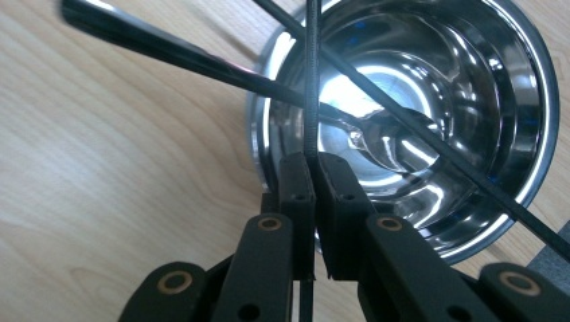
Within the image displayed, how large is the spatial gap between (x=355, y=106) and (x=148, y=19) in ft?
0.423

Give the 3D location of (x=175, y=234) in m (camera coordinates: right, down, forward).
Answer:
(-0.068, 0.046, 0.183)

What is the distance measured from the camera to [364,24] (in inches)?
5.30

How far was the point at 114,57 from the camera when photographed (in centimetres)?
16.8

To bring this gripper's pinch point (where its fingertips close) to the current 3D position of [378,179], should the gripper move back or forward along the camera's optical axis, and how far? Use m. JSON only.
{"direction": "forward", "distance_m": 0.063}

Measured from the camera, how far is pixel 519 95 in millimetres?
136

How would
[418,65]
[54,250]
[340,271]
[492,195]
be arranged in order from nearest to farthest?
[340,271]
[492,195]
[418,65]
[54,250]

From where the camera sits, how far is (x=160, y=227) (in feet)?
0.596

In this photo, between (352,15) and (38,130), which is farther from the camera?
(38,130)

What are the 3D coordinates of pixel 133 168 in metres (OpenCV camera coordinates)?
(-0.091, 0.005, 0.177)

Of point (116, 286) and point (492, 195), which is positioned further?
point (116, 286)

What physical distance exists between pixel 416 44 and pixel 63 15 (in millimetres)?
150

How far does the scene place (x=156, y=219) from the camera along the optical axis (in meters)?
0.181

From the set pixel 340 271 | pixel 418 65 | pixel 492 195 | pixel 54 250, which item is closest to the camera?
pixel 340 271

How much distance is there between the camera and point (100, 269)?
7.24 inches

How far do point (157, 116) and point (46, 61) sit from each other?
0.229 ft

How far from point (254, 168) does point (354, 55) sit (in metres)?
0.086

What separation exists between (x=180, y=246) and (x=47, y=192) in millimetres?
87

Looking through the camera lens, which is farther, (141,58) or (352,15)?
(141,58)

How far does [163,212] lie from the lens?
18.1 cm

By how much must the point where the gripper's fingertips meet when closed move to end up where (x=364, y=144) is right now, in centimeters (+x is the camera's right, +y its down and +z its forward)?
(3.7, -1.6, 5.3)

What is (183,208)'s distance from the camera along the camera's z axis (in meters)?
0.181

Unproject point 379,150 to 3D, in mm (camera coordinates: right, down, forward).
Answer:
(53, -5, 163)

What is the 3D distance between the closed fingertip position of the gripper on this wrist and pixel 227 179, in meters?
0.080

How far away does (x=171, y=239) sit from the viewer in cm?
18.3

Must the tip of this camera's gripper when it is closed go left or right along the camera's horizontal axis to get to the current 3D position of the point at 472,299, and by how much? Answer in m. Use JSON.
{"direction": "right", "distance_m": 0.024}

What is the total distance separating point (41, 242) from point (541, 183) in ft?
0.907
